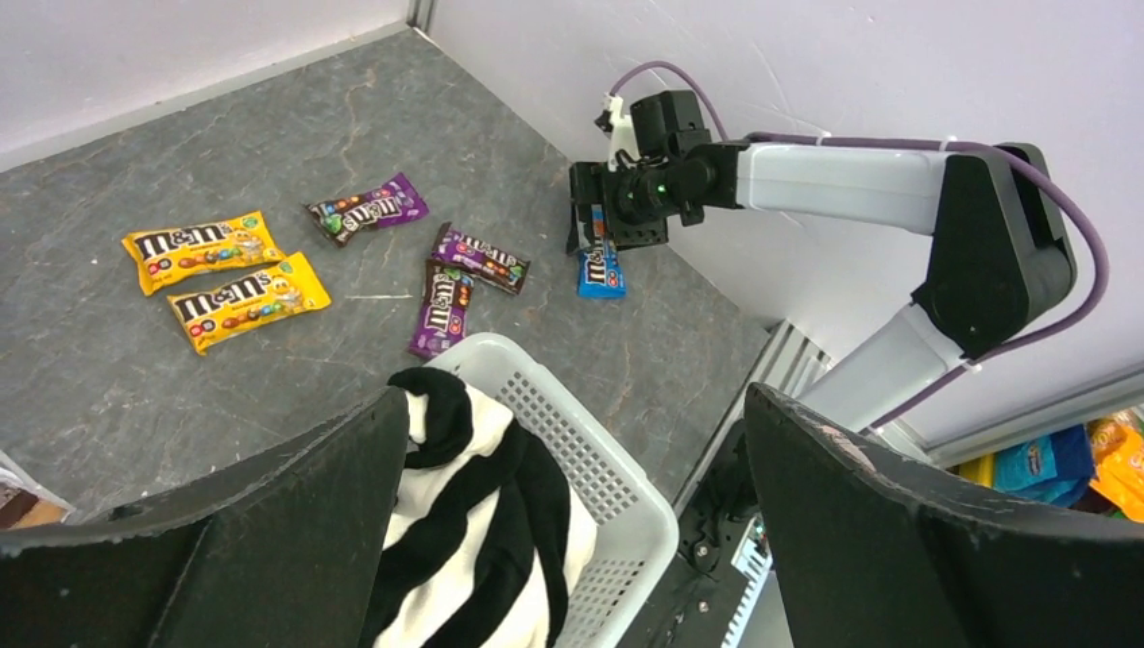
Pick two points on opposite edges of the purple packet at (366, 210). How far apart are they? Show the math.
Actual size ≈ 12.3 cm
Edge pixels: (319, 228), (417, 193)
Size in pixels = √((417 − 319)² + (228 − 193)²) = 104 px
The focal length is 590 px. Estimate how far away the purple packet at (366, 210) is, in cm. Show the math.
Distance from the camera = focal length × actual size ÷ size in pixels = 590 × 12.3 ÷ 104 = 69.8 cm
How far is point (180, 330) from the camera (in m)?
0.531
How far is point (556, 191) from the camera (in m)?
0.817
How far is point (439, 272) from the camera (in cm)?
65.0
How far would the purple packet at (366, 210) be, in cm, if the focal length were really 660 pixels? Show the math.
Distance from the camera = focal length × actual size ÷ size in pixels = 660 × 12.3 ÷ 104 = 78.1 cm
